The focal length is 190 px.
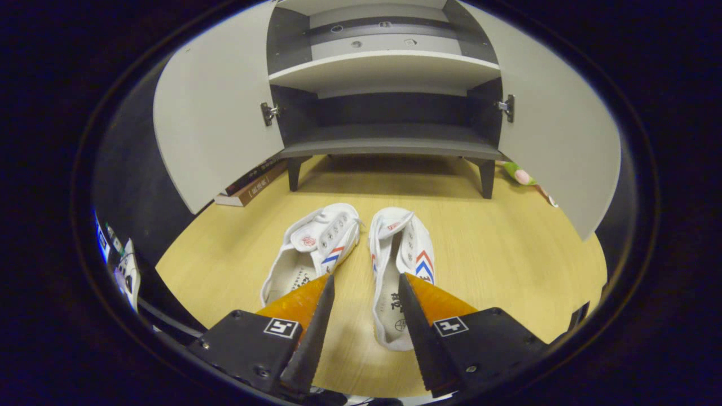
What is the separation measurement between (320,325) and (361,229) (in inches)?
8.88

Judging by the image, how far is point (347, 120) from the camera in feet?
1.67

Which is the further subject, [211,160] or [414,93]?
[414,93]

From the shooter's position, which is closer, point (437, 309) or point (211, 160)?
point (437, 309)

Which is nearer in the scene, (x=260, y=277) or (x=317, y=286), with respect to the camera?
(x=317, y=286)

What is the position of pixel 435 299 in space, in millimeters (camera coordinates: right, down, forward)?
(50, 70, 99)

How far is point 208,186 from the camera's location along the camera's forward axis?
19.5 centimetres

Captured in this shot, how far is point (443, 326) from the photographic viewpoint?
0.06 metres

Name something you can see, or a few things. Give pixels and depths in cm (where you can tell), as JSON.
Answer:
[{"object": "open shoe cabinet", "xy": [389, 144], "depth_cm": 30.2}, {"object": "small green toy", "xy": [521, 174]}]

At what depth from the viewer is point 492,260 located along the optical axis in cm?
21.6

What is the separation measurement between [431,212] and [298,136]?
0.37 metres

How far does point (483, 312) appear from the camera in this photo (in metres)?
0.07

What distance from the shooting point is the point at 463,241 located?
10.15 inches

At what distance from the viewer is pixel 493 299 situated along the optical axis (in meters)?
0.16

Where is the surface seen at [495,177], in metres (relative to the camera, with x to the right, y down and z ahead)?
(0.378, -0.095, 0.399)

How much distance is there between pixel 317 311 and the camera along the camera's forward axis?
0.300ft

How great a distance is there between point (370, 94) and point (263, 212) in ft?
1.55

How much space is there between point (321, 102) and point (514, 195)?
0.64 meters
